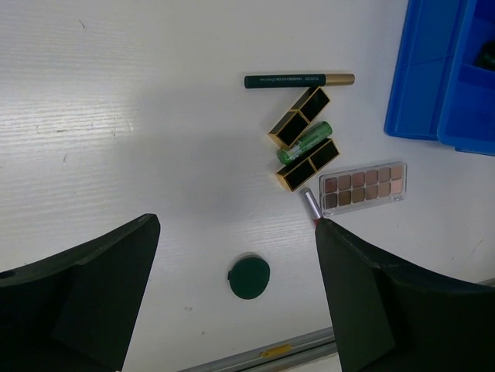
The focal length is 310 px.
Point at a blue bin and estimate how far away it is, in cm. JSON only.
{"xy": [442, 96], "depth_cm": 31.5}
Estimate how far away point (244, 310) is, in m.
0.382
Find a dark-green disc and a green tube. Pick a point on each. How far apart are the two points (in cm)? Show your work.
Dark-green disc: pixel (248, 277), depth ≈ 36.6 cm
Green tube: pixel (322, 129), depth ≈ 34.4 cm
Difference across the image ≈ 19.2 cm
Depth difference = 36.6 − 34.4 = 2.2 cm
Straight-line distance = √(difference across the image² + depth difference²) = √(19.2² + 2.2²) = 19.3 cm
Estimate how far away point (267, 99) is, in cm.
33.3
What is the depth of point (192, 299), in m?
0.356
